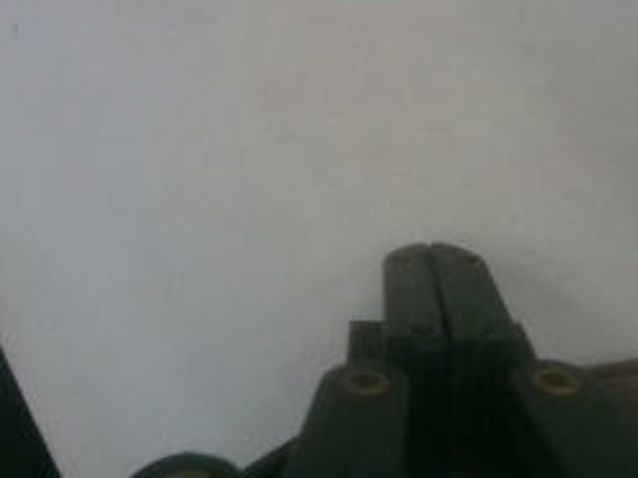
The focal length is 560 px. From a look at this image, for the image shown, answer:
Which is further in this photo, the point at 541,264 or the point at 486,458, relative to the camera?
the point at 541,264

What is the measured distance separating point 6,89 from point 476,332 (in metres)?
0.135

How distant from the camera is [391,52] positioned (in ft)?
0.414

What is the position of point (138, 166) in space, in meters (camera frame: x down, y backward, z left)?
(-0.017, -0.135, 0.041)

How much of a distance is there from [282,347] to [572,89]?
8.1cm

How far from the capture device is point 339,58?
0.129 m

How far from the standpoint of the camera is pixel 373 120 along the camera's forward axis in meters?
0.123

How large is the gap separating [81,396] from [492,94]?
0.359 ft

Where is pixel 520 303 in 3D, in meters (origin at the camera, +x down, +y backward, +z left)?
(0.013, -0.107, -0.040)

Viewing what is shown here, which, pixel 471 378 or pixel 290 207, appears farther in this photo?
pixel 290 207

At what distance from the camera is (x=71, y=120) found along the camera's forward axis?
14.3 cm

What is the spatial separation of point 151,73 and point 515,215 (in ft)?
0.302

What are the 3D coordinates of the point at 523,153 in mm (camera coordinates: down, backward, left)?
(-18, -113, -43)

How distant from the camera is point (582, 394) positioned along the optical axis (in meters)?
0.064

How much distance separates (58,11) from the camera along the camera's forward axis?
0.498ft

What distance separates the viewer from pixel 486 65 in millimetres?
120

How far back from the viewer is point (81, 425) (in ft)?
0.405

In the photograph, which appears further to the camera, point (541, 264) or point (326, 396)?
point (541, 264)

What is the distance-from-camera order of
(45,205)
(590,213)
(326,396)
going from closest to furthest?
(326,396) < (590,213) < (45,205)

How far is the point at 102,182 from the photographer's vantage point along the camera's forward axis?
13.6 centimetres

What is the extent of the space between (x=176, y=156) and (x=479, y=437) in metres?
0.092

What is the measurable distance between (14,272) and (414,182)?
0.094 metres

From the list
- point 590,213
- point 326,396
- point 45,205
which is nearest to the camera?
point 326,396
